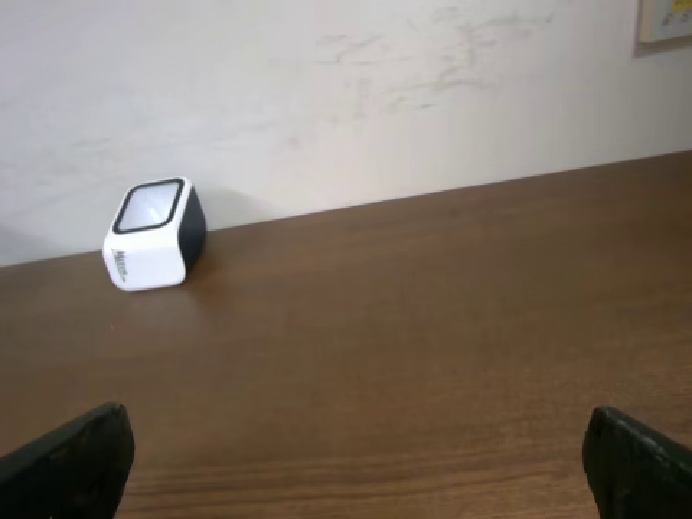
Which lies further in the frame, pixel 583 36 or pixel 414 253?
pixel 583 36

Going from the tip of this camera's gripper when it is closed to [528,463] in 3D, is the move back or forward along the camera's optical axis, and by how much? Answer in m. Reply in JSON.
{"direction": "forward", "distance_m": 0.167}

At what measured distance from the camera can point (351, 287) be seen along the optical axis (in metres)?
0.459

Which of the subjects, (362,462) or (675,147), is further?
(675,147)

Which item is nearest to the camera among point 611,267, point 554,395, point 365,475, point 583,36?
point 365,475

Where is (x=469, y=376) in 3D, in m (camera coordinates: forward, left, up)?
(0.327, -0.087, -0.083)

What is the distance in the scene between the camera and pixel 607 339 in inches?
13.07

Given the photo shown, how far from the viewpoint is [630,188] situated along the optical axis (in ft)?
1.739

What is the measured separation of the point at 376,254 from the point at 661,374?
0.921ft

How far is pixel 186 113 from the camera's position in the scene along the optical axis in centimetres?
57.9

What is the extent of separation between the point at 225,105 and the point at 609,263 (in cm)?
45.8

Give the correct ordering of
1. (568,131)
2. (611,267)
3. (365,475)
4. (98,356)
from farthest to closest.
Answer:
1. (568,131)
2. (98,356)
3. (611,267)
4. (365,475)

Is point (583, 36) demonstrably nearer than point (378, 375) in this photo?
No

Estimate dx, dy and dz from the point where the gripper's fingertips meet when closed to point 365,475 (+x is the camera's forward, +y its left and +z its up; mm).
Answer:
(181, -10, -93)

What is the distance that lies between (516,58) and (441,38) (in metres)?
0.093

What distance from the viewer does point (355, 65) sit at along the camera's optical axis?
54.8cm

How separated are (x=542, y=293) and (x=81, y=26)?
569mm

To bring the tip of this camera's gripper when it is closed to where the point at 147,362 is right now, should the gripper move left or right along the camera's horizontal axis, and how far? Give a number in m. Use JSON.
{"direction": "left", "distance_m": 0.177}

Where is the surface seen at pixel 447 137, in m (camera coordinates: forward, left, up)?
(0.590, -0.129, 0.155)

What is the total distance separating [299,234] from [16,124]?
0.380m

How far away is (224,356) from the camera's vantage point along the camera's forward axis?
400mm

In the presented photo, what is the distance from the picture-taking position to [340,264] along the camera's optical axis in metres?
0.501

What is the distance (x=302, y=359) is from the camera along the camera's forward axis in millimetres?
379

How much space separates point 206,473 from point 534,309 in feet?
0.894

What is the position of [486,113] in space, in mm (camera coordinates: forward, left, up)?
(574, -175, 181)

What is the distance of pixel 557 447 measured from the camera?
10.47 inches

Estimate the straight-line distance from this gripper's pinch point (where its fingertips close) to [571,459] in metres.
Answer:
0.220
